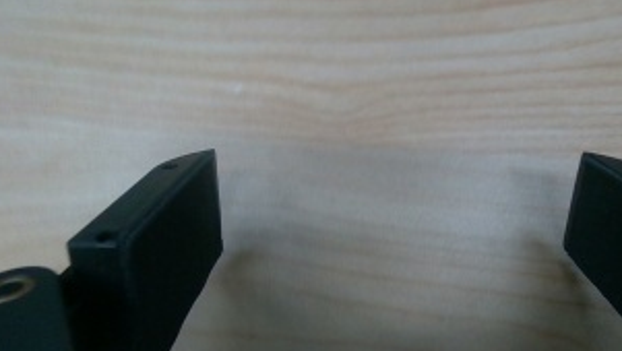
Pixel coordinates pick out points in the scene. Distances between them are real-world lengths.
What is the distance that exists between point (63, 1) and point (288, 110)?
0.301 feet

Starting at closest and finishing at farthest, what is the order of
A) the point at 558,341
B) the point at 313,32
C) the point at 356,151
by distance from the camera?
1. the point at 558,341
2. the point at 356,151
3. the point at 313,32

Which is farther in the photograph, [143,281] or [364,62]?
[364,62]

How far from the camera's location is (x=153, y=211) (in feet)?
0.23

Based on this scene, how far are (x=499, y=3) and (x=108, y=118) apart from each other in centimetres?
12.8

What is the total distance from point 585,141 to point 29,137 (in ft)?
0.51

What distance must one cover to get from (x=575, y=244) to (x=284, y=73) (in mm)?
91

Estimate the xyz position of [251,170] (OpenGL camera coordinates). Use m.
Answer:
(-0.016, 0.002, -0.122)

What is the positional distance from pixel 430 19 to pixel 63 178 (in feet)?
0.39

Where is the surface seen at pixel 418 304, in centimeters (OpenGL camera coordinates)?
(2.5, -3.0, -10.4)

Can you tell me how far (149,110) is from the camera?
0.436 feet

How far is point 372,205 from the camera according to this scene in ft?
0.38

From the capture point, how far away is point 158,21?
0.15 m

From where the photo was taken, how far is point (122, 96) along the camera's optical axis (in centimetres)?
13.6

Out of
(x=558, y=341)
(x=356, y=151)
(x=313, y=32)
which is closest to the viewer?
(x=558, y=341)

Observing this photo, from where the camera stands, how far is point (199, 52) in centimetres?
14.2

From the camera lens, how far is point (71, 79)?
141mm

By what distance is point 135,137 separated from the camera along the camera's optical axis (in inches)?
5.09

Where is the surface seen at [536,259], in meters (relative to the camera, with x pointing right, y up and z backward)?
(0.056, -0.021, -0.107)

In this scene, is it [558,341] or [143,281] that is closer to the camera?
[143,281]

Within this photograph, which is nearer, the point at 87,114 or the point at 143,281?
the point at 143,281

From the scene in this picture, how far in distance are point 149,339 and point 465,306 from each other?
6.9 centimetres

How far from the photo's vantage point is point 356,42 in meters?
0.14
